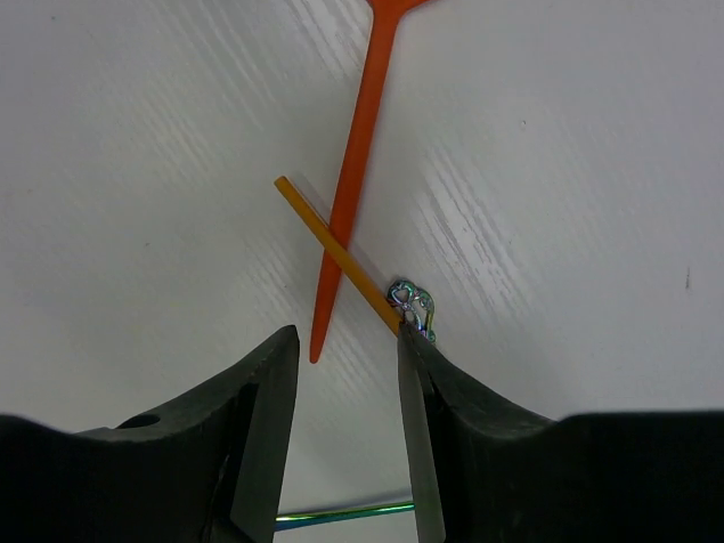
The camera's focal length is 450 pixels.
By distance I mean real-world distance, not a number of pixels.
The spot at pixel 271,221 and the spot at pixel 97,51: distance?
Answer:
The spot at pixel 271,221 and the spot at pixel 97,51 sit about 8.1 cm from each other.
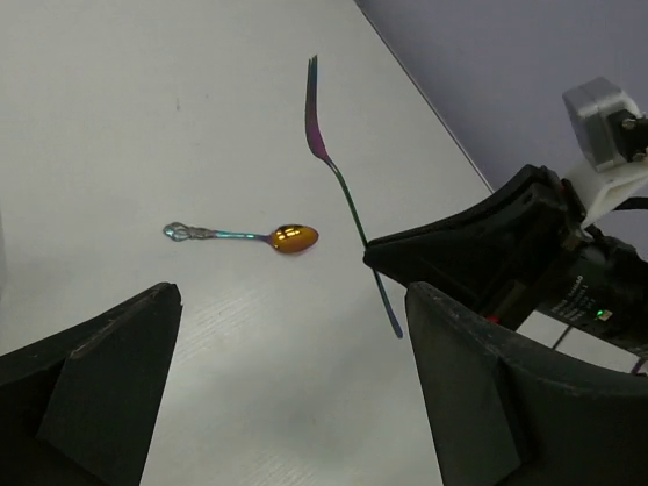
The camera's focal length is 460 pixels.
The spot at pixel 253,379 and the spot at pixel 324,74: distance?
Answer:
The spot at pixel 253,379 and the spot at pixel 324,74 sit about 46.4 cm from each other.
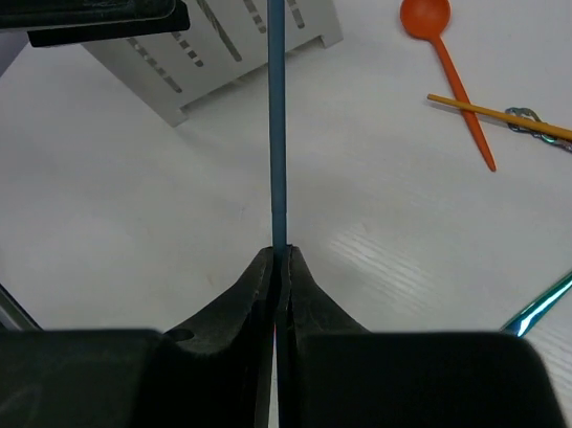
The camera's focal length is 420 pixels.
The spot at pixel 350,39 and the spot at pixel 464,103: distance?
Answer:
The spot at pixel 350,39 and the spot at pixel 464,103 sit about 12.8 cm from each other.
